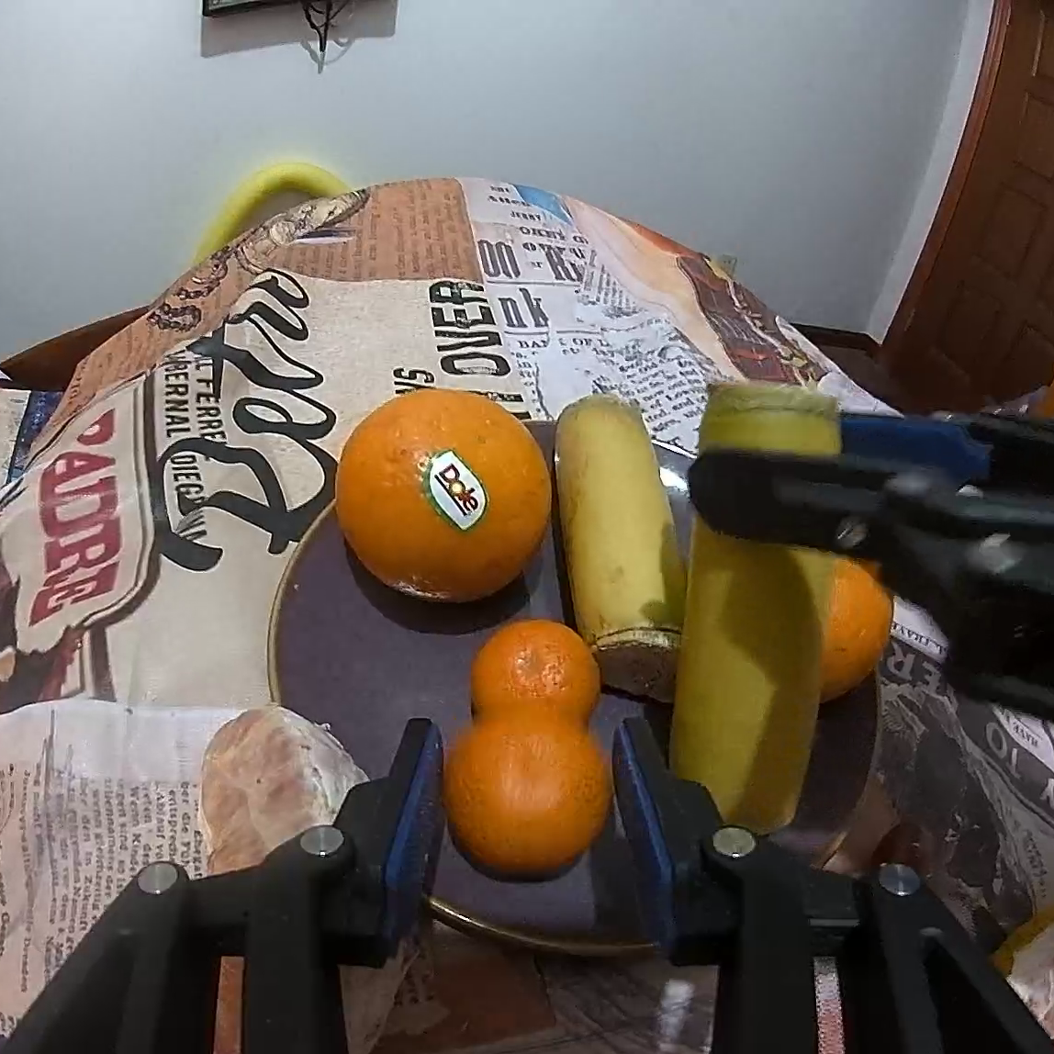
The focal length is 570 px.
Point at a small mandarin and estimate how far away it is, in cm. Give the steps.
Position in the image: (534, 675)
Opposite edges: (472, 667), (598, 671)
Size in the image = √((598 − 472)² + (671 − 667)²) = 126 px
Real size ≈ 3.2 cm
Distance from the camera = focal length × real size ÷ size in the image = 570 × 3.2 ÷ 126 = 14.5 cm
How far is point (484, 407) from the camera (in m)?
0.162
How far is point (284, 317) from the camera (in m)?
0.296
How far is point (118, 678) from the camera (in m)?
0.131
